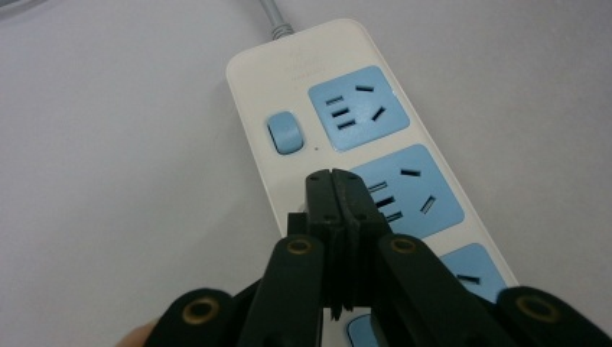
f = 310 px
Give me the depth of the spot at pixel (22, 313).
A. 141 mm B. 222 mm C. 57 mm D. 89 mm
A.
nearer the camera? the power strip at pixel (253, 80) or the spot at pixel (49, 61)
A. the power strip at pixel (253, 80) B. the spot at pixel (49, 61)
A.
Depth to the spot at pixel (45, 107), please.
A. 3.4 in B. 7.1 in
B.
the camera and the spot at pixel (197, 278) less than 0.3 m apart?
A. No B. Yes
B.
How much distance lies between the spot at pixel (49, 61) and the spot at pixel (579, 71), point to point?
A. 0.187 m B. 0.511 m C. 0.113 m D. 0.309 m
D.
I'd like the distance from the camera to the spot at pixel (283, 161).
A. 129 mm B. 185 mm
A.
